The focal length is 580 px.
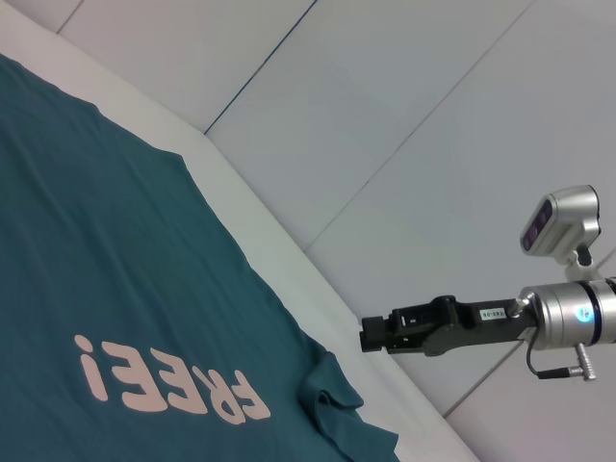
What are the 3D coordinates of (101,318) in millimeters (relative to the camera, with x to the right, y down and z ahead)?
(-131, 55, 387)

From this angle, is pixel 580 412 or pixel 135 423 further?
pixel 580 412

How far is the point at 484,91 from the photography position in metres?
0.99

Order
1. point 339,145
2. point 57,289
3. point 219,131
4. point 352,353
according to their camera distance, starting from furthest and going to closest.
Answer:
point 219,131 → point 339,145 → point 352,353 → point 57,289

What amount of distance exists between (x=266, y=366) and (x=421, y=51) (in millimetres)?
743

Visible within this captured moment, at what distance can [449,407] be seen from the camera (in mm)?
884

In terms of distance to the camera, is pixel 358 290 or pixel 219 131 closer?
pixel 358 290

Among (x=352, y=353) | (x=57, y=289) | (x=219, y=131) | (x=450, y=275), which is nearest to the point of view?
(x=57, y=289)

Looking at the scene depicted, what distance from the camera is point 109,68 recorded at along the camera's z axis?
3.458 ft

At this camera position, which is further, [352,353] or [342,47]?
[342,47]

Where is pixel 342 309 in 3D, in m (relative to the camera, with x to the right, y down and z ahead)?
(0.066, 0.121, 0.947)

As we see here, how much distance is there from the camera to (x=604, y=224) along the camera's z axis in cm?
85.0

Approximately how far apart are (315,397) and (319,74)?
0.80 metres

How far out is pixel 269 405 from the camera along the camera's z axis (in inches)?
18.48

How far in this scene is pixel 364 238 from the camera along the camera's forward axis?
103.6 cm

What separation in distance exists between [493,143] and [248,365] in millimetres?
638

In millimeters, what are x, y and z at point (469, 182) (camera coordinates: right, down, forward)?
(275, -87, 966)

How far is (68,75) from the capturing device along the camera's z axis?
32.35 inches

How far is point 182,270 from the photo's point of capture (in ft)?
1.82

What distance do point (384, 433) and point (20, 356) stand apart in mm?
366

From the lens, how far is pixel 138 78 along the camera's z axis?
109.8cm

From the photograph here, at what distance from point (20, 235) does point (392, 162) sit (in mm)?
748

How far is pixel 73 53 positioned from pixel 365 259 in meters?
0.59
